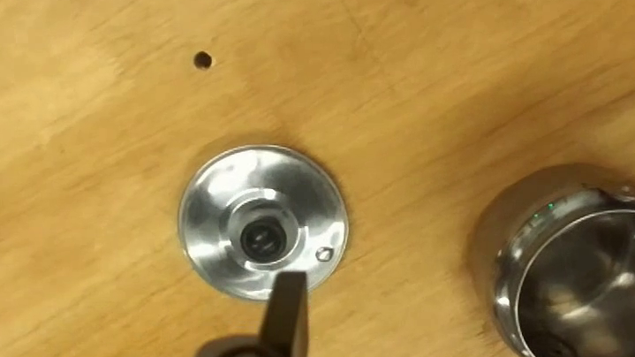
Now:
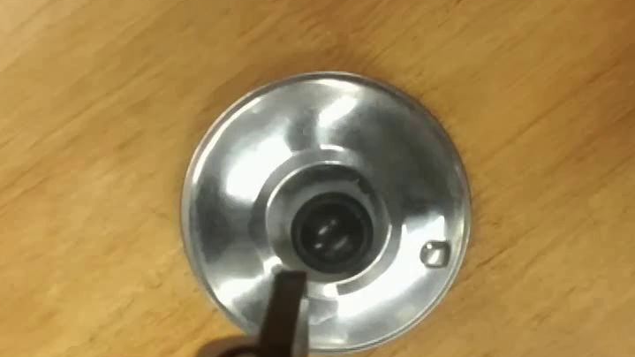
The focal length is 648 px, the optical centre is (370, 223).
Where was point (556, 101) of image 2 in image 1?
[406, 173]
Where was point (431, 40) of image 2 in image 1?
[336, 131]
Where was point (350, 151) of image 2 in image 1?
[280, 193]
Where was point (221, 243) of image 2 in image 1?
[200, 234]
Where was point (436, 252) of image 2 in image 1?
[325, 252]
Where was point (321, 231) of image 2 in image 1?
[258, 237]
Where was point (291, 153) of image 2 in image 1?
[247, 190]
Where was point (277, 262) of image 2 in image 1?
[232, 249]
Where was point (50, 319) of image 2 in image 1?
[93, 263]
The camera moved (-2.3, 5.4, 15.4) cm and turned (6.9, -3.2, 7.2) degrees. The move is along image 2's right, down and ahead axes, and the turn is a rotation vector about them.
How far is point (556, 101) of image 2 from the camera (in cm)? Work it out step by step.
Match in image 1: (406, 173)
Lens distortion: small
With the camera's turn undone = (406, 173) rotated by (-6.9, 3.2, -7.2) degrees = (441, 245)
Shift in y = 245 - 101 = 144 px
Pixels from centre = 245 - 223 = 22 px
Depth = (focal length * move down - pixels from centre * move ahead) / shift = (648 * 5.4 - 22 * 15.4) / 144 = (3499.2 - 338.8) / 144 = 3160.4 / 144 = 21.9 cm
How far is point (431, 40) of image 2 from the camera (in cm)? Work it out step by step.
Match in image 1: (336, 131)
Lens distortion: small
With the camera's turn undone = (336, 131) rotated by (-6.9, 3.2, -7.2) degrees = (366, 212)
Shift in y = 212 - 40 = 172 px
Pixels from centre = 212 - 223 = -11 px
Depth = (focal length * move down - pixels from centre * move ahead) / shift = (648 * 5.4 - (-11) * 15.4) / 172 = (3499.2 - (-169.4)) / 172 = 3668.6 / 172 = 21.3 cm
